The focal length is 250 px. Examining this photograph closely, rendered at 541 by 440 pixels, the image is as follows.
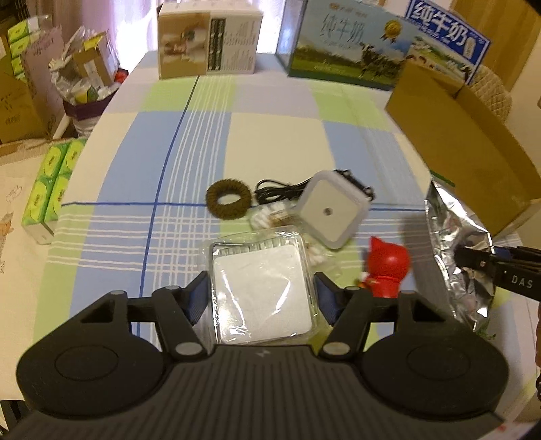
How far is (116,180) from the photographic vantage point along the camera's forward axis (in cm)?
26.3

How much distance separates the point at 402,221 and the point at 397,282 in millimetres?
115

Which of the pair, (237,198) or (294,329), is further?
(237,198)

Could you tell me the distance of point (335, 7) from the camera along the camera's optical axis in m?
0.33

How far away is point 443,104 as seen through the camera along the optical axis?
0.988 feet

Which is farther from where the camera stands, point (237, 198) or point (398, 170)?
point (398, 170)

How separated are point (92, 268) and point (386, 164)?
41.0cm

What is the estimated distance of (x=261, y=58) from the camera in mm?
494

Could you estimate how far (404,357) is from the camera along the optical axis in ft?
0.17

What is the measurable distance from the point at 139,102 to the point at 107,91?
60.2 centimetres

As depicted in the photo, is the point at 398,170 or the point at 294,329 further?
the point at 398,170

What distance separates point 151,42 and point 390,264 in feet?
4.95

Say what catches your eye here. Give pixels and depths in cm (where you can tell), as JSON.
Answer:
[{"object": "printed box", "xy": [209, 42], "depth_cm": 35.7}, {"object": "cotton swab packet", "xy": [271, 217], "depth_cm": 24.0}, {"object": "white square plug light", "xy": [330, 210], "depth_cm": 24.2}, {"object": "clear plastic case", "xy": [261, 287]}, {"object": "brown hair ring", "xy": [229, 199]}, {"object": "black cable", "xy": [280, 191]}]

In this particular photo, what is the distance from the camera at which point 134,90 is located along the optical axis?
1.200 ft

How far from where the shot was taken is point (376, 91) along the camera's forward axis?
1.650 feet

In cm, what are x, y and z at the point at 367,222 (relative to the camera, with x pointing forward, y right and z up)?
(28.7, 12.5, -0.7)

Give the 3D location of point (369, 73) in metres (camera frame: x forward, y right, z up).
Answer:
(0.470, 0.239, 0.321)

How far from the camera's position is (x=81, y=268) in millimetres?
199
